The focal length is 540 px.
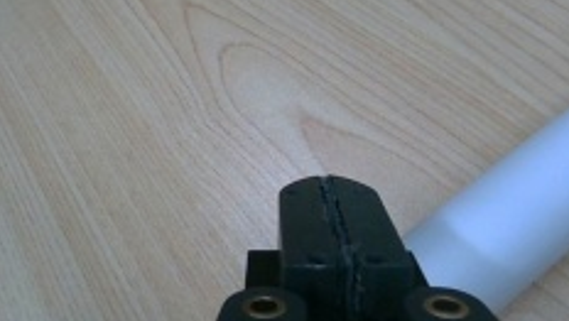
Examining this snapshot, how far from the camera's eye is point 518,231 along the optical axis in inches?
4.30

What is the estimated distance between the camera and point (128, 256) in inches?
5.66

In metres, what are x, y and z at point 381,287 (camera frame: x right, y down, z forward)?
(0.014, 0.018, 0.074)

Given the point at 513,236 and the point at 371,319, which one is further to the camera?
the point at 513,236

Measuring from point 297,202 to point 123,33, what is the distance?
127 mm

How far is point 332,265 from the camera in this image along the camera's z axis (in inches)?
3.00

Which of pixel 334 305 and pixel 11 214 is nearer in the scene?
pixel 334 305

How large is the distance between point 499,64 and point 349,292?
109 millimetres

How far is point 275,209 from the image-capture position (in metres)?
0.144

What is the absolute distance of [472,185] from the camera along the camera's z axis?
127 millimetres

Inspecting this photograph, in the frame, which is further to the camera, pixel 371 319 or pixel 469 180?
pixel 469 180

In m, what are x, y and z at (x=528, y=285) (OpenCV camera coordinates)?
(0.056, 0.029, 0.120)

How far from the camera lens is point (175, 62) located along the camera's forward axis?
0.595 ft

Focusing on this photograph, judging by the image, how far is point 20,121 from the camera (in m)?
0.178

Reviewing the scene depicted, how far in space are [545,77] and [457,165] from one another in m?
0.039

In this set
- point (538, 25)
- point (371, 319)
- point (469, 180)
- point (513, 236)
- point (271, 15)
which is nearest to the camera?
point (371, 319)

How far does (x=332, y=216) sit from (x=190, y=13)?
0.127 meters

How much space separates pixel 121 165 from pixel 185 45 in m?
0.050

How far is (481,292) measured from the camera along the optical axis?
3.69 inches

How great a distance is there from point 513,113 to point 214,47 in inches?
3.80

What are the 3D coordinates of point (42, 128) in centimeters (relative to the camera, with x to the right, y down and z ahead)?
(-7.9, -1.0, 17.4)

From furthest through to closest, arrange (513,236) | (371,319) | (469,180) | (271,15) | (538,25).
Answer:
(271,15)
(538,25)
(469,180)
(513,236)
(371,319)

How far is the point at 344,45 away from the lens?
0.567 ft
